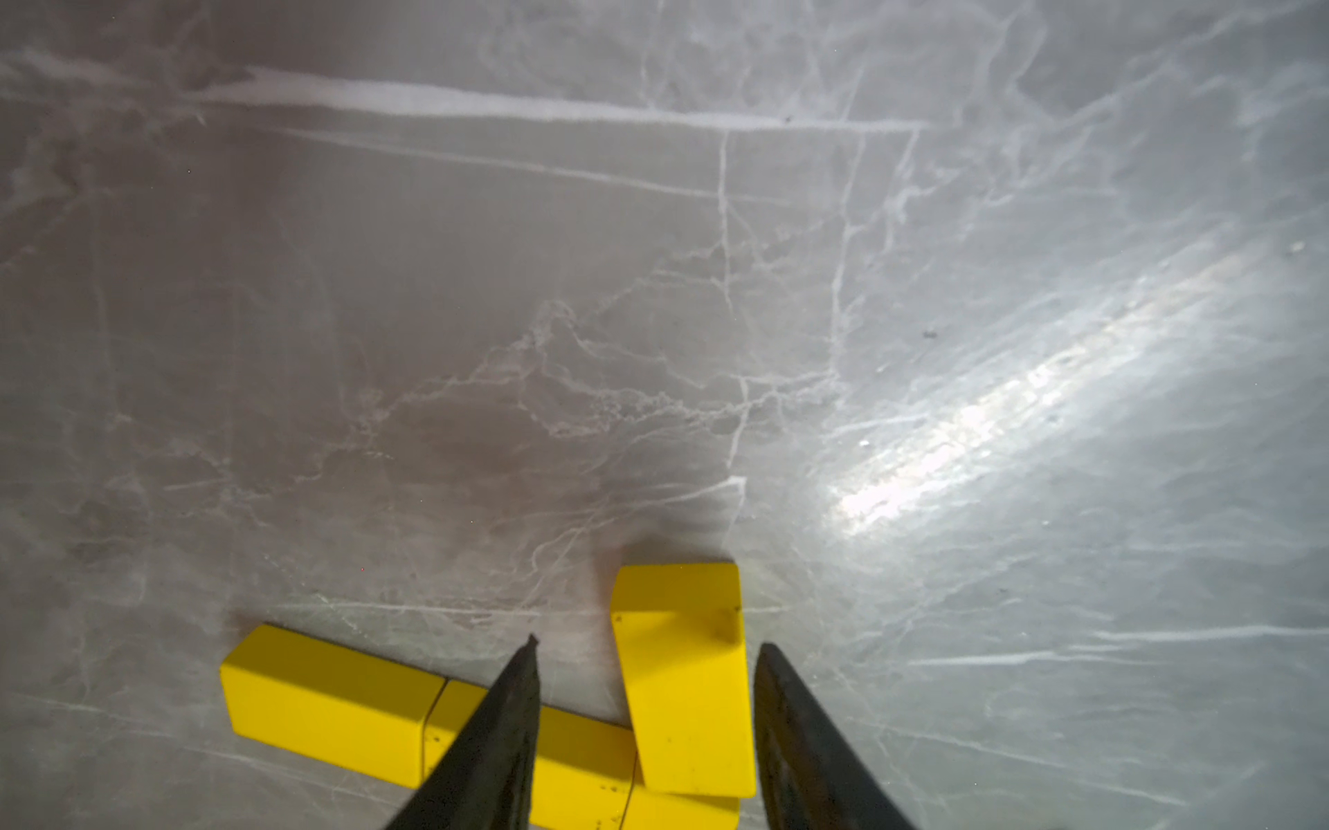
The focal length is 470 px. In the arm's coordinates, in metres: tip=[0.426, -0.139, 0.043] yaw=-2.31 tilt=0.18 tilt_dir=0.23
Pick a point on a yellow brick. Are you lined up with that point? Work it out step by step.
Yellow brick: at (325, 701)
Spot straight below the gripper: (657, 626)
Error right in the image ≈ -0.094 m
Error up in the image ≈ -0.037 m
Image right, in the arm's axes = (cos(yaw), sin(yaw)) = (cos(-2.31), sin(-2.31)) = (-0.674, -0.739)
Image up, in the arm's axes = (-sin(yaw), cos(yaw)) = (0.739, -0.674)
Move = error right * image right + error up * image up = -0.094 * (-0.674, -0.739) + (-0.037) * (0.739, -0.674) = (0.036, 0.094) m
New position = tip + move = (0.426, -0.139) + (0.036, 0.094) = (0.462, -0.045) m
Distance to move = sqrt(0.036^2 + 0.094^2) = 0.101 m
Lined up (within 0.02 m)? 0.101 >= 0.02, so no
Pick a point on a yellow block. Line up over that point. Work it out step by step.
Yellow block: at (675, 606)
Spot straight below the gripper: (657, 626)
Error right in the image ≈ 0.003 m
Error up in the image ≈ 0.004 m
Image right, in the arm's axes = (cos(yaw), sin(yaw)) = (cos(-2.31), sin(-2.31)) = (-0.674, -0.739)
Image up, in the arm's axes = (-sin(yaw), cos(yaw)) = (0.739, -0.674)
Move = error right * image right + error up * image up = 0.003 * (-0.674, -0.739) + 0.004 * (0.739, -0.674) = (0.001, -0.005) m
New position = tip + move = (0.426, -0.139) + (0.001, -0.005) = (0.427, -0.144) m
Distance to move = sqrt(0.001^2 + (-0.005)^2) = 0.005 m
Lined up before the move (within 0.02 m)? 0.005 < 0.02, so yes
